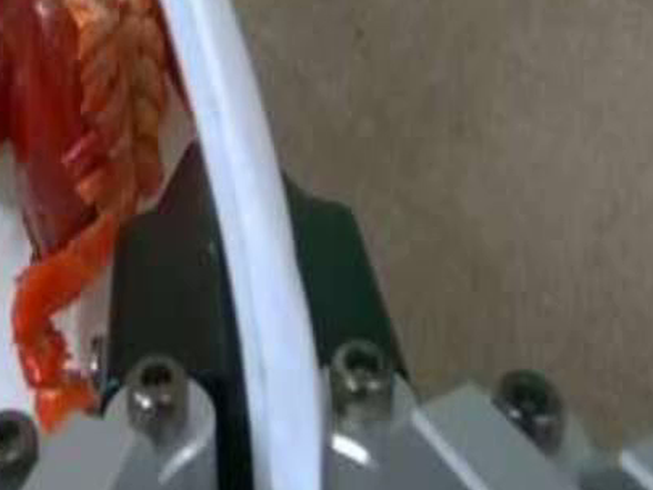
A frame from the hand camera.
pixel (586, 339) camera range ... 0.717 m
estimated 3D distance, pixel (576, 94) to pixel (586, 339) ... 0.152 m
depth of pixel (407, 112) ... 0.704 m
camera range to pixel (576, 94) ... 0.682 m
pixel (468, 36) distance from lens ... 0.685 m
pixel (624, 99) camera range ... 0.677 m
pixel (555, 305) observed depth ... 0.716 m
